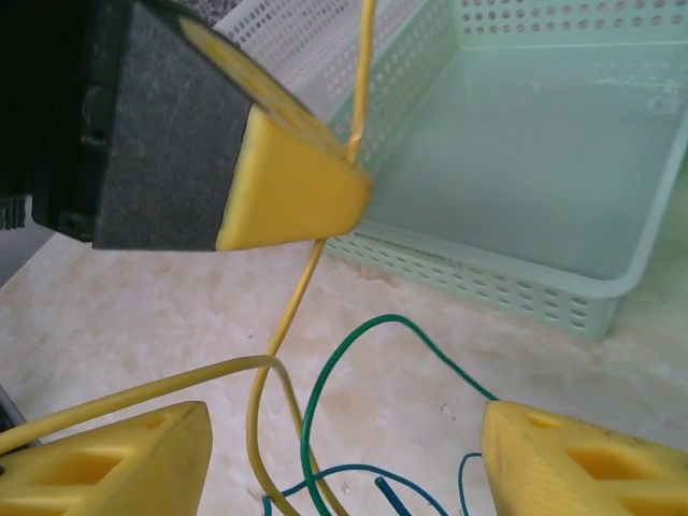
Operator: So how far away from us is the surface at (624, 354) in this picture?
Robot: The surface at (624, 354) sits about 25.2 cm away.
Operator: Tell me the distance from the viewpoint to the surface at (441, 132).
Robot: 42.3 cm.
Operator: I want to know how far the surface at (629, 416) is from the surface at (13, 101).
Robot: 29.7 cm
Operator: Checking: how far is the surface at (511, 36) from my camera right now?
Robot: Depth: 45.0 cm.
